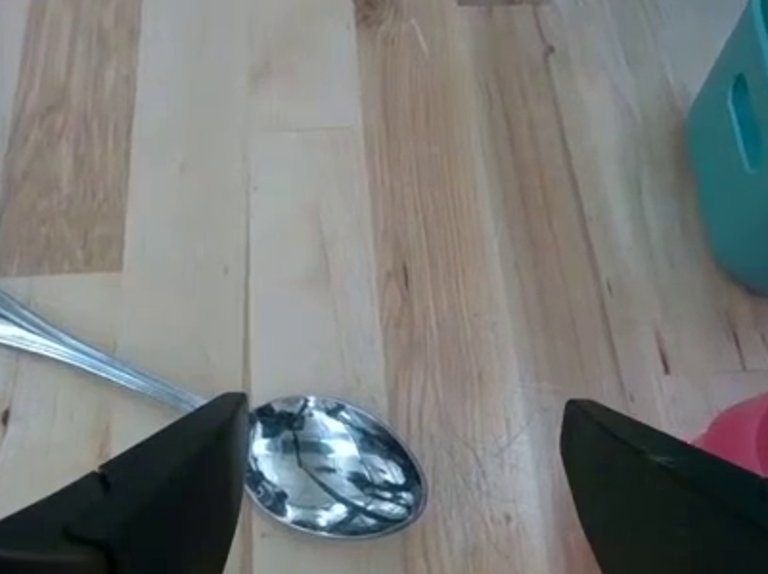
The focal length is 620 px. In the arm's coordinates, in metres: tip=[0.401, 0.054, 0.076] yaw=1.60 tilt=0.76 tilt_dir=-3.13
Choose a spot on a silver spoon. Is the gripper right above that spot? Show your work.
Silver spoon: pixel (320, 462)
Spot straight below the gripper: (385, 476)
Gap right in the image: about -0.018 m
Gap up in the image: about 0.005 m
Image right, in the arm's axes = (cos(yaw), sin(yaw)) = (cos(1.60), sin(1.60)) = (-0.029, 1.000)
Image up, in the arm's axes = (-sin(yaw), cos(yaw)) = (-1.000, -0.029)
Move = gap right * image right + gap up * image up = -0.018 * (-0.029, 1.000) + 0.005 * (-1.000, -0.029) = (-0.004, -0.018) m
Target = tip + move = (0.401, 0.054) + (-0.004, -0.018) = (0.397, 0.036) m
Distance to move = sqrt((-0.004)^2 + (-0.018)^2) = 0.018 m
Lined up (within 0.02 m)? 0.018 < 0.02, so yes
